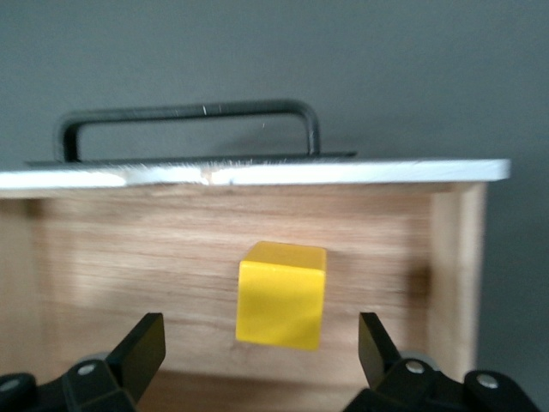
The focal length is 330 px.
What's the grasp width for the block? Tell me briefly.
=> Measured across, the block comes to 4.4 cm.
What is the depth value of the block? Tell me briefly.
=> From the lens, the block is about 17.1 cm away.
How far are the block located at (280, 276) and the black handle located at (67, 137) from each other? Use a full sentence.
=> The distance from the block located at (280, 276) to the black handle located at (67, 137) is 15.5 cm.
What length does the block have? Tell me briefly.
=> Taking its longest dimension, the block measures about 6.2 cm.
